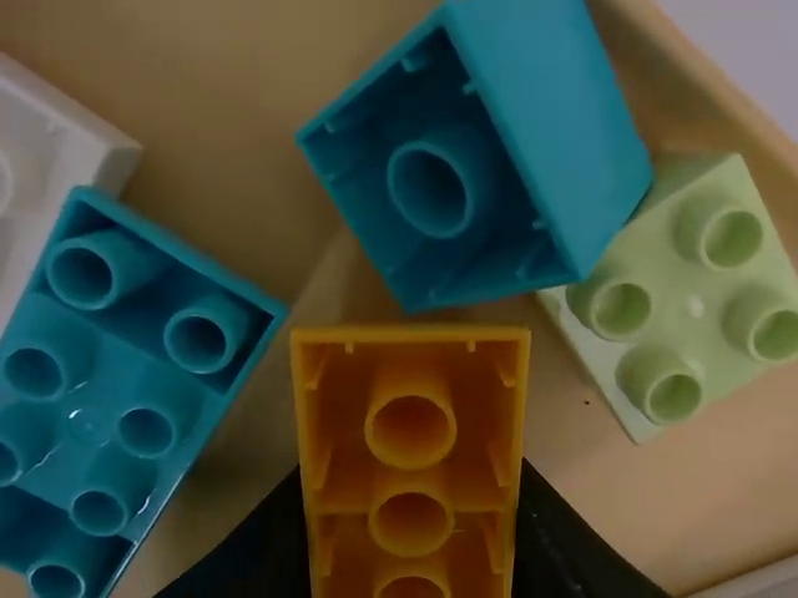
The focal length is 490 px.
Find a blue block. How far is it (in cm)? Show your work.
Position in the image: (437, 175)
Edge pixels: (359, 238), (615, 76)
Size in pixels = sqrt((615 - 359)**2 + (238 - 76)**2) = 303 px
True size ~ 4.0 cm
Depth = focal length * true size / size in pixels = 490 * 4.0 / 303 = 6.5 cm
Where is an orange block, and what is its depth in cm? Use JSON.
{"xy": [412, 462], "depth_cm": 6.9}
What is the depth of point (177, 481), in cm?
7.6
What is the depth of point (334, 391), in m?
0.075
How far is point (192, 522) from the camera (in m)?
0.101
